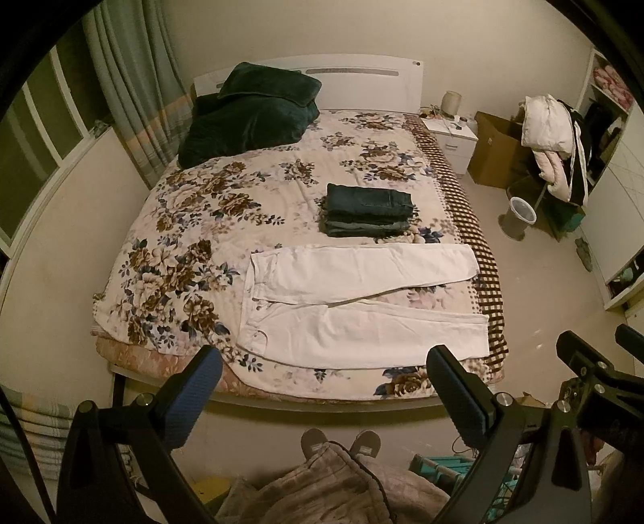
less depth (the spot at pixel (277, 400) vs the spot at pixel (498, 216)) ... The spot at pixel (277, 400).
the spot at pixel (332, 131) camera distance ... 55.9 inches.
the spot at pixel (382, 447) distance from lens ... 36.9 inches.
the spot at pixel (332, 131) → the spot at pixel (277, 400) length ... 59.7 inches.
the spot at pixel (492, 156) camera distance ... 62.0 inches.
